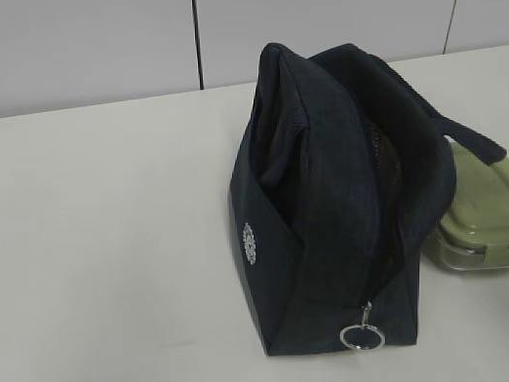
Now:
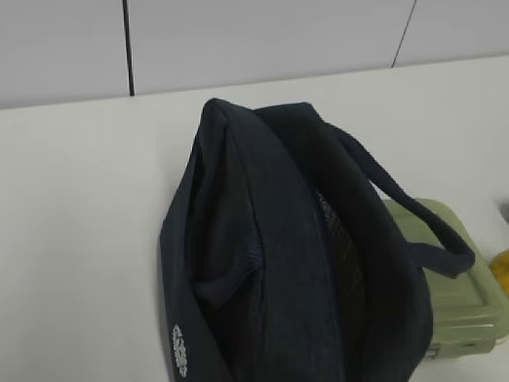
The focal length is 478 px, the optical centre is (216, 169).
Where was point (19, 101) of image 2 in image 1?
[108, 98]
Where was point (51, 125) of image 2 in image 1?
[134, 113]
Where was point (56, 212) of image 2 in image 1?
[139, 173]
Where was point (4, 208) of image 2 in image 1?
[97, 170]
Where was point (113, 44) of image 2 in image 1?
[184, 43]
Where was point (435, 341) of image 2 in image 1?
[480, 243]
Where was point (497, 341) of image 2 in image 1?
out of view
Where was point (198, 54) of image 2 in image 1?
[258, 49]
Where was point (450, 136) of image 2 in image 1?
[504, 103]
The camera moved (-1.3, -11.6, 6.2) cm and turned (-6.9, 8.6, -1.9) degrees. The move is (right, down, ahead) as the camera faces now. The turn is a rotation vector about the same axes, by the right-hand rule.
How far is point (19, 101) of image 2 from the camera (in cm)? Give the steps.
Same point in image 1: (108, 98)
Lens distortion: small
With the camera's turn undone = (108, 98) rotated by (6.9, -8.6, 1.9) degrees = (29, 28)
Parallax in y = 28 - 101 = -73 px
Pixels from centre = 28 - 169 = -141 px
Depth = (focal length * move down - pixels from centre * move ahead) / parallax = (478 * (-11.6) - (-141) * 6.2) / (-73) = (-5544.8 - (-874.2)) / (-73) = -4670.6 / (-73) = 64.0 cm
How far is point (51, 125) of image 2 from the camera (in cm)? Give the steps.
Same point in image 1: (134, 113)
Lens distortion: small
With the camera's turn undone = (134, 113) rotated by (6.9, -8.6, 1.9) degrees = (58, 46)
Parallax in y = 46 - 125 = -79 px
Pixels from centre = 46 - 169 = -123 px
Depth = (focal length * move down - pixels from centre * move ahead) / parallax = (478 * (-11.6) - (-123) * 6.2) / (-79) = (-5544.8 - (-762.6)) / (-79) = -4782.2 / (-79) = 60.5 cm
